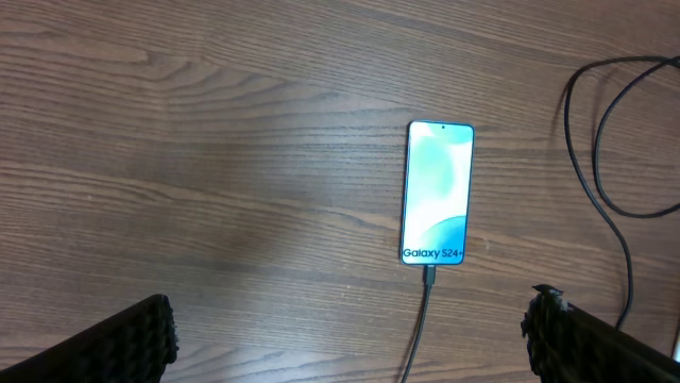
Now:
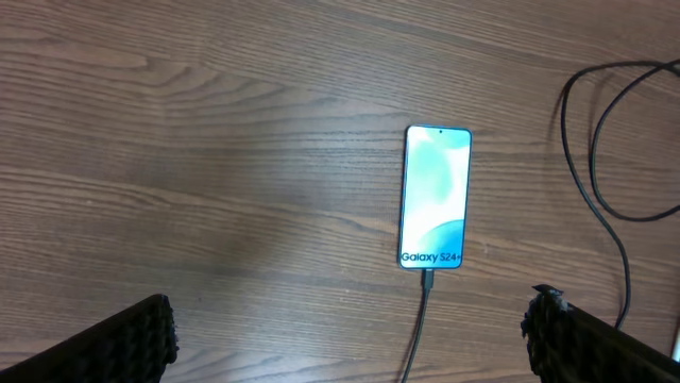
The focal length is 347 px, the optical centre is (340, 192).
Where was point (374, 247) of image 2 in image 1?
[376, 243]
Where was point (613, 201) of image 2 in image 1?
[616, 197]
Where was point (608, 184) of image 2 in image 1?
[611, 180]
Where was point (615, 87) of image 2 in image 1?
[619, 83]
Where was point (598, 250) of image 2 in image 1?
[601, 247]
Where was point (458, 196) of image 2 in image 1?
[460, 192]
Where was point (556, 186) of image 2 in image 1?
[558, 182]
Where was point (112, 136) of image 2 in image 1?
[113, 131]
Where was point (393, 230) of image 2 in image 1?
[395, 226]
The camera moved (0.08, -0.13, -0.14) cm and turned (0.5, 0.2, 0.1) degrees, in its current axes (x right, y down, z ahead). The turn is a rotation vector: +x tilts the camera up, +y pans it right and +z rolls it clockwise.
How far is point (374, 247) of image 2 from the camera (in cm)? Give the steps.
Same point in image 1: (376, 243)
Lens distortion: small
Without the rotation = (376, 243) rotated by (-0.5, -0.2, -0.1) degrees = (375, 246)
Parallax in x = 375 - 374 = 1 px, too small to triangulate
Depth by eye ≈ 38.2 cm
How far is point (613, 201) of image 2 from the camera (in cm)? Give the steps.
Same point in image 1: (616, 197)
Lens distortion: small
Without the rotation = (616, 197) rotated by (-0.5, -0.2, -0.1) degrees = (614, 200)
Parallax in x = 614 - 613 = 1 px, too small to triangulate
Depth by eye ≈ 43.2 cm
